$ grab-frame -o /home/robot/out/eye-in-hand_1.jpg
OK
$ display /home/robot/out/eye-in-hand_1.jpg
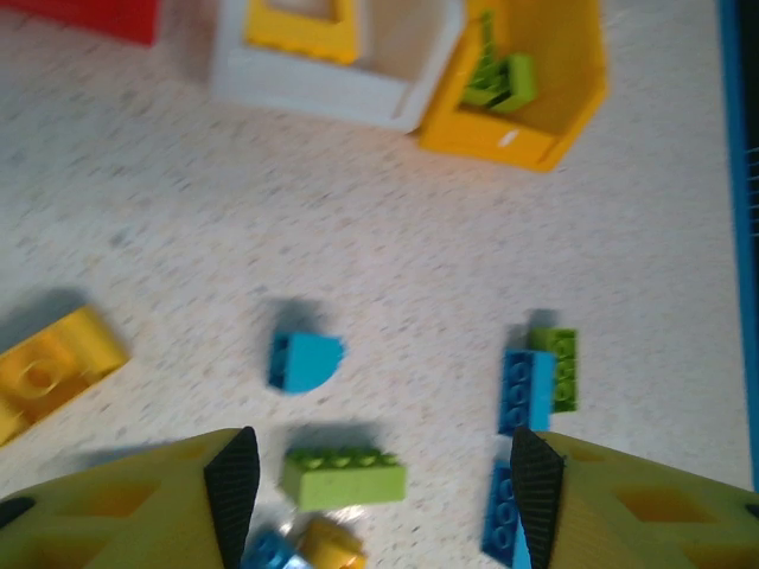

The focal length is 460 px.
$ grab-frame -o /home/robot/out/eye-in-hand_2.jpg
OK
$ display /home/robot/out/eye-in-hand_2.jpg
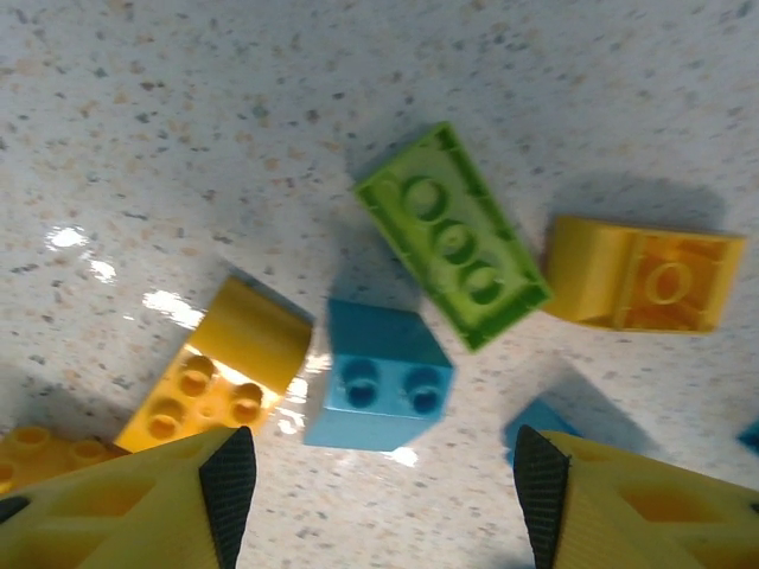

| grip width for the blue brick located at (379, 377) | 3 cm |
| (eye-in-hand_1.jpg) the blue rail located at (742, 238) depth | 57 cm |
